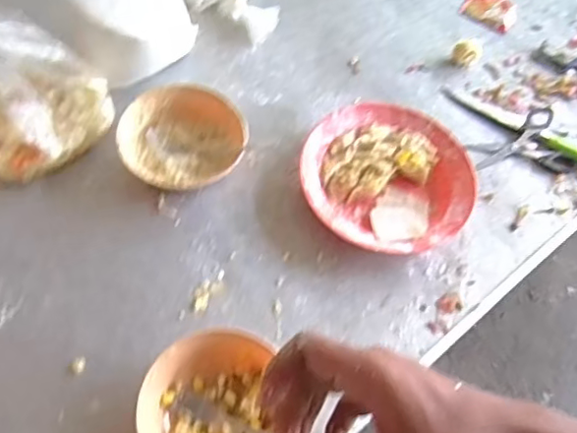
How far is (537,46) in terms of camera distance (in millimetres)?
873

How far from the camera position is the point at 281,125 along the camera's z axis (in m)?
0.762

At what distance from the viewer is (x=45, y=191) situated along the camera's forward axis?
682mm

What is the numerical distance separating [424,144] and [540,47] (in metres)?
0.293

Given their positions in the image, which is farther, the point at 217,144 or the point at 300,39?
the point at 300,39

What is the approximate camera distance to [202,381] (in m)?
0.591

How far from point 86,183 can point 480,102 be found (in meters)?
0.531

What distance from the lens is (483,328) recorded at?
1.413 m

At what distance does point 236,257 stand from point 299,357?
34.1 centimetres

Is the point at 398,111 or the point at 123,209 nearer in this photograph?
the point at 123,209

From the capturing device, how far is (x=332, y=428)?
0.375m

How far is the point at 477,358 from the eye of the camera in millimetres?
1389

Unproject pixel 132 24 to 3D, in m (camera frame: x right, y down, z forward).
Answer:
(-0.186, -0.229, 0.705)

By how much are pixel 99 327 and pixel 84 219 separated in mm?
129

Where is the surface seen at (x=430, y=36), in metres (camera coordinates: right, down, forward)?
(0.210, -0.266, 0.874)

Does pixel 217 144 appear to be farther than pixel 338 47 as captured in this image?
No

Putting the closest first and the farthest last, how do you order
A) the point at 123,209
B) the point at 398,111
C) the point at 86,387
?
the point at 86,387, the point at 123,209, the point at 398,111

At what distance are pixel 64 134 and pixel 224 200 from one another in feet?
0.652

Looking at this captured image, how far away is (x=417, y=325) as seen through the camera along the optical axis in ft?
2.137

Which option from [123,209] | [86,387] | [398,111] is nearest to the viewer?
[86,387]

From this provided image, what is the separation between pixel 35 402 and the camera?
0.569 metres

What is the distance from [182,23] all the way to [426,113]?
1.117 feet

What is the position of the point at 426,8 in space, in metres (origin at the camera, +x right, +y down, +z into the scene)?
(0.211, -0.319, 0.905)
